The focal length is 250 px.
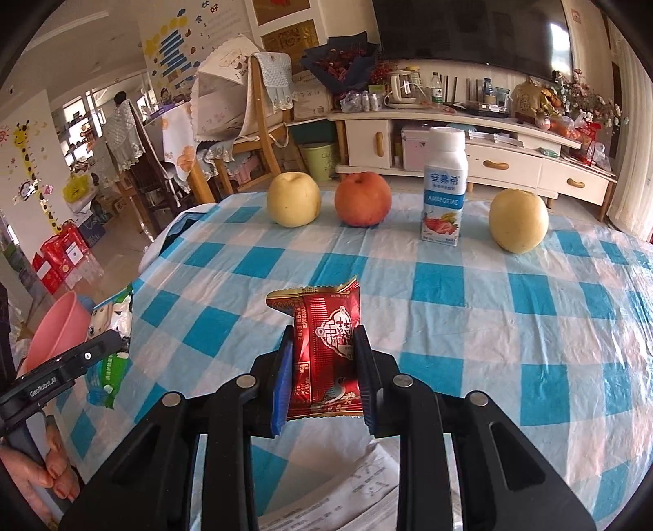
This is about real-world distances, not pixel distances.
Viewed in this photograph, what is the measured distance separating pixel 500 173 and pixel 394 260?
1.225 m

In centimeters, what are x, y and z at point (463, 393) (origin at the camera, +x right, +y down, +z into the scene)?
(10.5, 9.5, 15.9)

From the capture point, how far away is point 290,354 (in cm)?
9.8

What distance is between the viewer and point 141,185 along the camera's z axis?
1.228 meters

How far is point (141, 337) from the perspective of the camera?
254 mm

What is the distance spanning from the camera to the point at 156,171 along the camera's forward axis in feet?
3.553

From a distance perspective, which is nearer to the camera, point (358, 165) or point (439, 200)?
point (439, 200)

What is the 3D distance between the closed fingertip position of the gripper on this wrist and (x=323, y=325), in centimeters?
2.2

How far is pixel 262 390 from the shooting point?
0.073 meters

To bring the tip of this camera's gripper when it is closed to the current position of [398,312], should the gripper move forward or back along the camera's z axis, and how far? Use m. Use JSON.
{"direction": "forward", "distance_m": 0.100}

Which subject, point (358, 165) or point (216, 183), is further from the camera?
point (216, 183)

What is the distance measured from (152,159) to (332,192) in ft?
3.982

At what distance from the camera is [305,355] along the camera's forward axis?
0.104 meters

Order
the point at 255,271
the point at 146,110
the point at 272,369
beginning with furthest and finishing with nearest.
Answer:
the point at 146,110
the point at 255,271
the point at 272,369

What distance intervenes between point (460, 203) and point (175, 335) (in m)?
0.359

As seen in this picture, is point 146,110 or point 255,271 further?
point 146,110

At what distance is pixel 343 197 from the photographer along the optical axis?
1.033 feet

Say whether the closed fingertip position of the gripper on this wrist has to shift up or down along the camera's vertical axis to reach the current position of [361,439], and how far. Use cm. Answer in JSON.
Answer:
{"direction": "down", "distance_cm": 8.5}

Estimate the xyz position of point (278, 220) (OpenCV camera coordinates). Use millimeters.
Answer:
(-72, -71, 353)

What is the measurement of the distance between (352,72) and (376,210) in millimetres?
1232

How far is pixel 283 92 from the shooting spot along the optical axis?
3.786 ft

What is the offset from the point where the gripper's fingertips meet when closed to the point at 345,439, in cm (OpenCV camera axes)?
(1.2, 8.6, 2.4)

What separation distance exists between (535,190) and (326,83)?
4.349ft

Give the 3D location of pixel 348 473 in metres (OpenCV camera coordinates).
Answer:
(0.012, 0.127, 0.119)

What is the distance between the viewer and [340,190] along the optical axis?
0.319 m

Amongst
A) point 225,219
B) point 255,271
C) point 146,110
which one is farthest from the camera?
point 146,110

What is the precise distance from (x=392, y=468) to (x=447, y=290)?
7.01 inches
